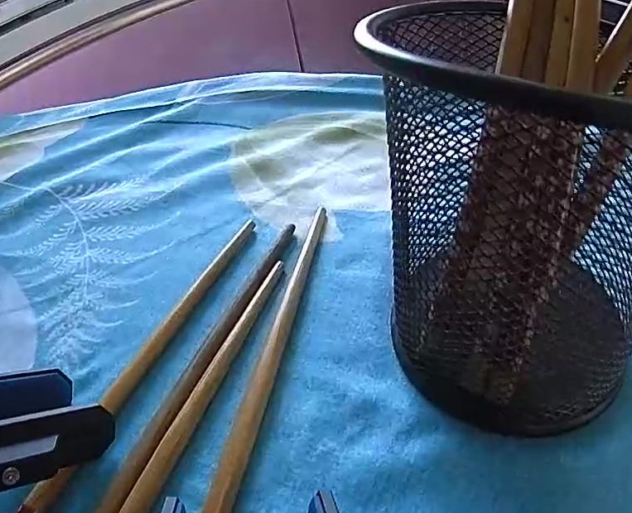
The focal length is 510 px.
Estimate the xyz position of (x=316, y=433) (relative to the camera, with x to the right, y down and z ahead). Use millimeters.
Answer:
(1, 51, 140)

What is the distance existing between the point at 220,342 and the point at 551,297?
0.360 feet

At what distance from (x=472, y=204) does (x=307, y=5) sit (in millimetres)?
1176

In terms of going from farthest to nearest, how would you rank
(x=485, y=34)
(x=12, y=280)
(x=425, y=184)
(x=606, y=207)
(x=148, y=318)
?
(x=12, y=280) → (x=148, y=318) → (x=485, y=34) → (x=425, y=184) → (x=606, y=207)

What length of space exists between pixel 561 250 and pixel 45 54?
0.774 meters

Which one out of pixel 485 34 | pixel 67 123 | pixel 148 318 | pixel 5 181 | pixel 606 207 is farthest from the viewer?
pixel 67 123

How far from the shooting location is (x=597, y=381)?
0.406ft

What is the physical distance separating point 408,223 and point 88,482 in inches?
4.74

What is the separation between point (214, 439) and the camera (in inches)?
5.58

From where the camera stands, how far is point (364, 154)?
26.6 cm

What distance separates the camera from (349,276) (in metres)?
0.193

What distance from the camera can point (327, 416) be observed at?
144 mm

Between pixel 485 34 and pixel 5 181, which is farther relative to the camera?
pixel 5 181

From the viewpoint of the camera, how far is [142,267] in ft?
0.704

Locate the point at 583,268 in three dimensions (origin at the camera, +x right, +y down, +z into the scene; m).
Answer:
(0.057, -0.001, 0.099)

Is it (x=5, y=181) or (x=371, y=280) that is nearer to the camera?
(x=371, y=280)

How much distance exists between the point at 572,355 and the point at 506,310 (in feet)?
0.076

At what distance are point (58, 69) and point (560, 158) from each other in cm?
77.6

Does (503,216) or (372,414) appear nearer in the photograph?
(503,216)

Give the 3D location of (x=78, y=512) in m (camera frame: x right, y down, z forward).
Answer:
(-0.070, 0.074, 0.125)

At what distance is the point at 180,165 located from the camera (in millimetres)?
283

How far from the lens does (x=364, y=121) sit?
0.294 meters

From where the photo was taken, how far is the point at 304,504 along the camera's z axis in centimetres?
12.3
